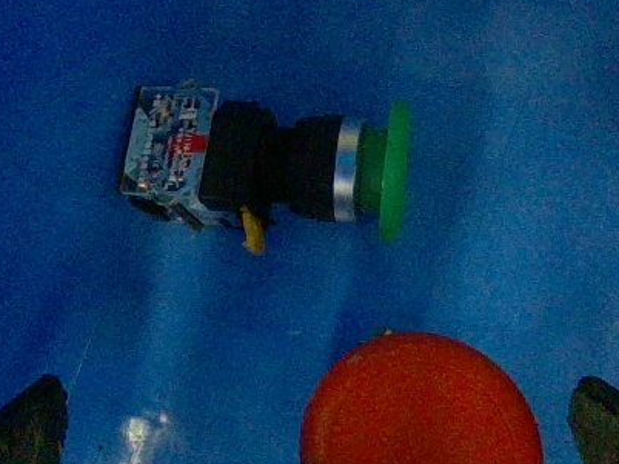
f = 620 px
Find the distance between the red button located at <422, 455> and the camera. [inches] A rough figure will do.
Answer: 4 inches
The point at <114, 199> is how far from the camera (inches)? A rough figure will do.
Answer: 8 inches
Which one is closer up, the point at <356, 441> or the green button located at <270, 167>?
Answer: The point at <356, 441>
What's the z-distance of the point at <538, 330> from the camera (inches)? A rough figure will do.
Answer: 7 inches
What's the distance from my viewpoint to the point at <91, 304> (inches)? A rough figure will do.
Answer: 7 inches
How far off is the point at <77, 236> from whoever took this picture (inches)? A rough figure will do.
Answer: 7 inches
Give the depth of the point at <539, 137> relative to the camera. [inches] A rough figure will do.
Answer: 8 inches
